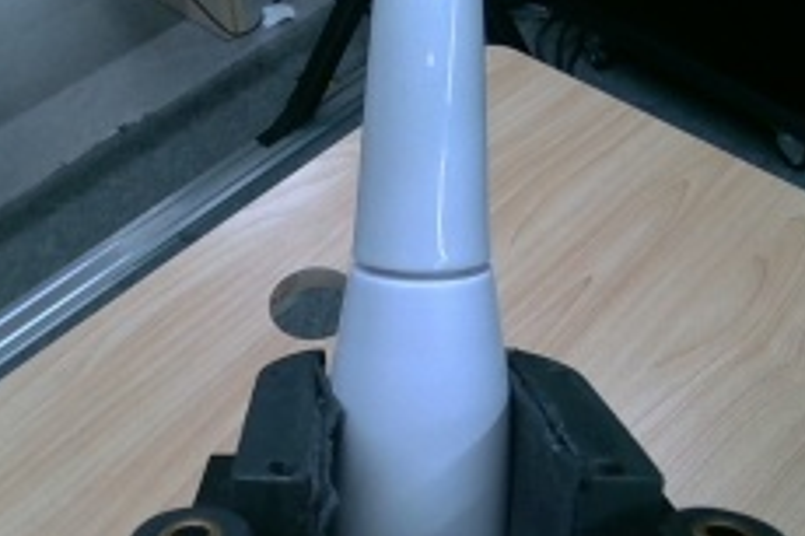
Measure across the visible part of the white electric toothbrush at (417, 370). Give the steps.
Actual size ~ 2.1 cm
Edge pixels: (334, 370), (505, 372)
Size in the image = sqrt((505 - 334)**2 + (372 - 370)**2) = 171 px
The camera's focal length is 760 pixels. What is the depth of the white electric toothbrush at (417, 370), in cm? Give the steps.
Distance from the camera = focal length * actual size / size in the image = 760 * 2.1 / 171 = 9.3 cm
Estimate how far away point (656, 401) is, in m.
0.366
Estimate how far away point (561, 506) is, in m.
0.079
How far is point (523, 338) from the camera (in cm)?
39.1
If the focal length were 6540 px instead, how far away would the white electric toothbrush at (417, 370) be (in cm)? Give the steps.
Distance from the camera = focal length * actual size / size in the image = 6540 * 2.1 / 171 = 80.3 cm
